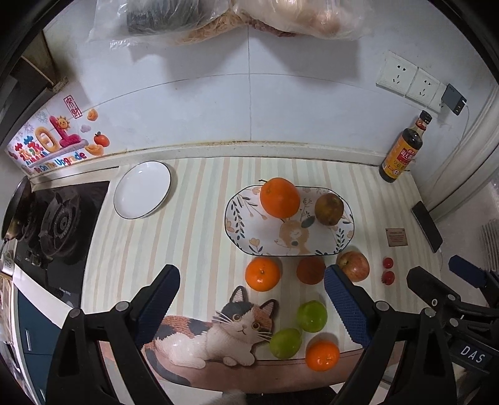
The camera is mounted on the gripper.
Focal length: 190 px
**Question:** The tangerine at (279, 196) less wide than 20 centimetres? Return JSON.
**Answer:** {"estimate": true}

